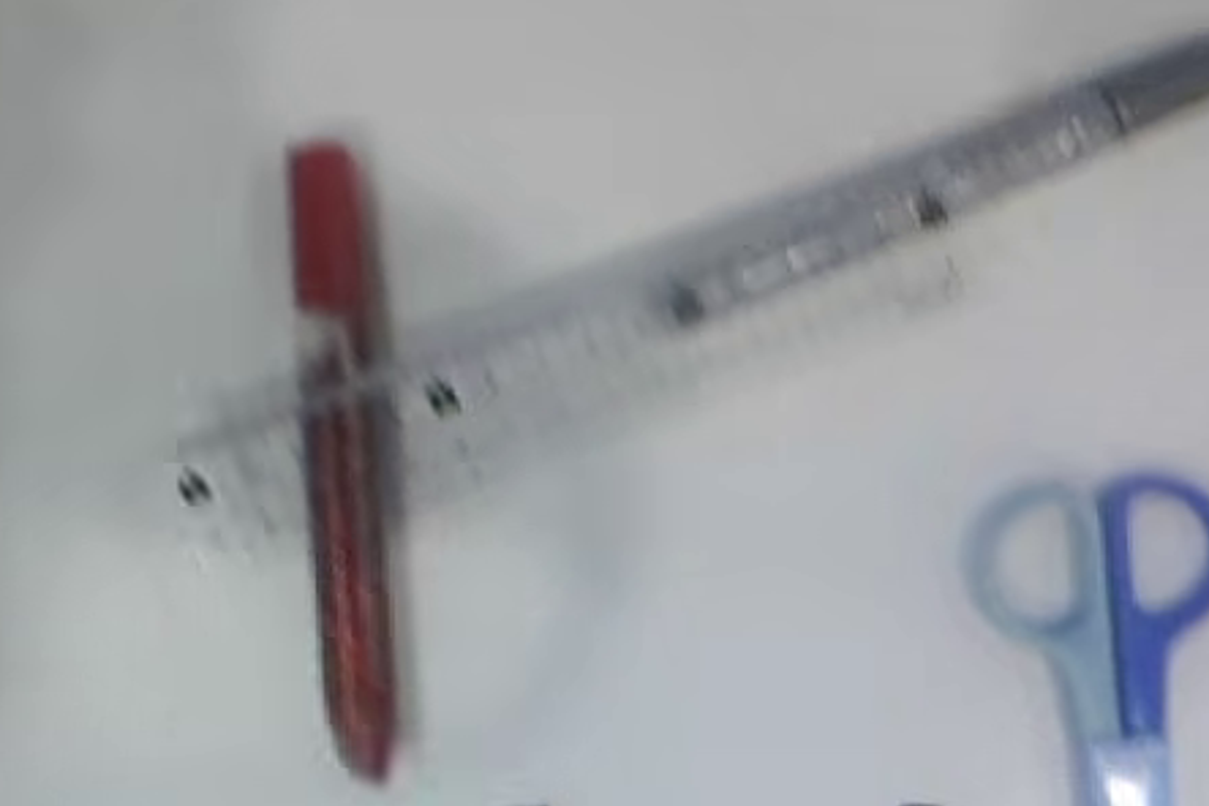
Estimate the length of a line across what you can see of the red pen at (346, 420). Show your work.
True span ≈ 12.5 cm
Edges: (331, 142), (366, 778)
Span in pixels = √((366 − 331)² + (778 − 142)²) = 637 px
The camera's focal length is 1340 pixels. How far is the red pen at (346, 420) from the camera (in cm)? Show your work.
Distance = focal length × true span / span in pixels = 1340 × 12.5 / 637 = 26.3 cm
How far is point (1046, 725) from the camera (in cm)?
27.7
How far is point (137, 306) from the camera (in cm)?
26.9
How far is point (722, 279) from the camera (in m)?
0.270
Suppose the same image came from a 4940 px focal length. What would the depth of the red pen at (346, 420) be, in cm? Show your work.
Distance = focal length × true span / span in pixels = 4940 × 12.5 / 637 = 96.9 cm
